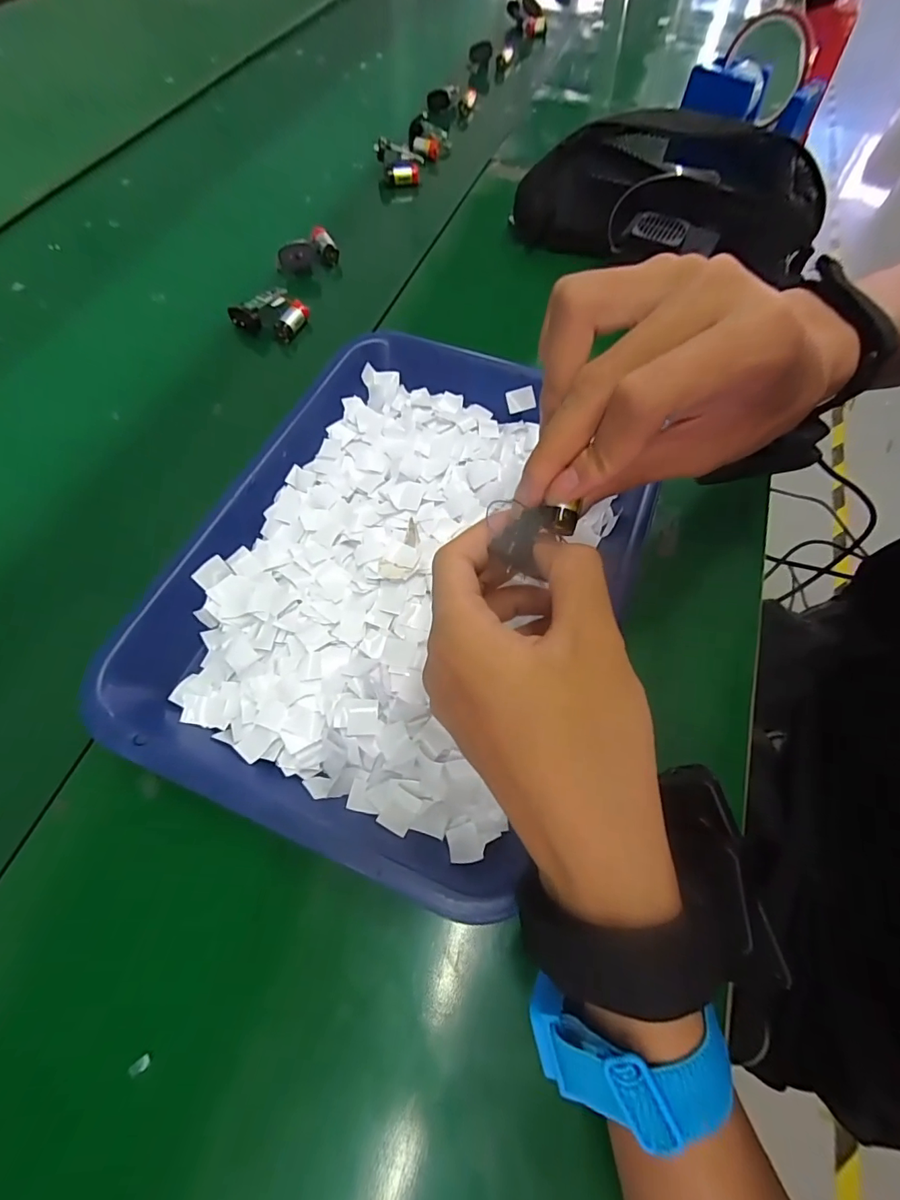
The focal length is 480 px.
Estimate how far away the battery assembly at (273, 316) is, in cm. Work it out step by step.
Edges: (229, 307), (305, 326)
Real span ~ 6.9 cm
Apparent span = sqrt((305 - 229)**2 + (326 - 307)**2) = 78 px
Depth = focal length * real span / apparent span = 480 * 6.9 / 78 = 42.5 cm
